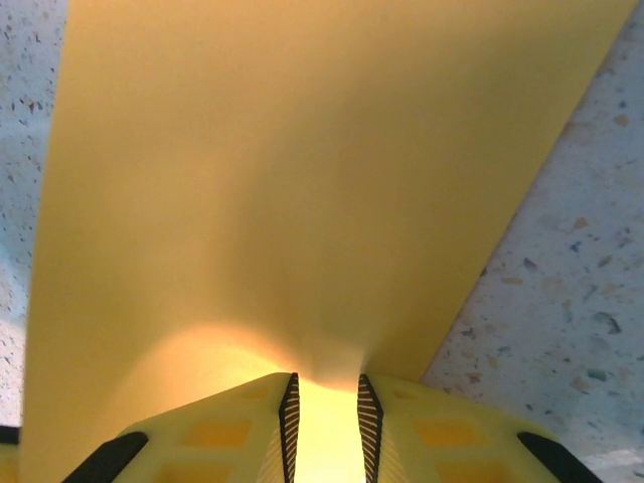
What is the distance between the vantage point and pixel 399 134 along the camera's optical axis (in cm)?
6.8

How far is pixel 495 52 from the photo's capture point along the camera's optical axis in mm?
57

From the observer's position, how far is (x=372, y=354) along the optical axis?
8.8cm

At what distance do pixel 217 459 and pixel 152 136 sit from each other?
72mm

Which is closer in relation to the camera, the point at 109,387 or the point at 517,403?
the point at 517,403

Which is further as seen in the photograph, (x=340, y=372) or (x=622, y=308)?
(x=340, y=372)

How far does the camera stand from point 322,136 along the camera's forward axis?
7.4cm

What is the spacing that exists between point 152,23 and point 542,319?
0.096 m

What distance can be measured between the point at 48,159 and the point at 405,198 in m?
0.107

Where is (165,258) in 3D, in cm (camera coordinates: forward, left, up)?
(10.7, 4.3, -0.3)

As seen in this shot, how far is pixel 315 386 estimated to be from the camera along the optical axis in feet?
0.326

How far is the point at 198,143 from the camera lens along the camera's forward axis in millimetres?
88

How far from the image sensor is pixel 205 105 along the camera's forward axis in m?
0.083

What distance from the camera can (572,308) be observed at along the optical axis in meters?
0.066

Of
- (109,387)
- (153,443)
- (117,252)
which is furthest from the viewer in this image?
(109,387)

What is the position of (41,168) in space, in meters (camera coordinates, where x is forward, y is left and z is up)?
(0.120, 0.087, 0.024)

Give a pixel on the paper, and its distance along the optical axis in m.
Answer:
[302, 181], 0.080 m

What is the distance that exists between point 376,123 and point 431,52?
0.014m
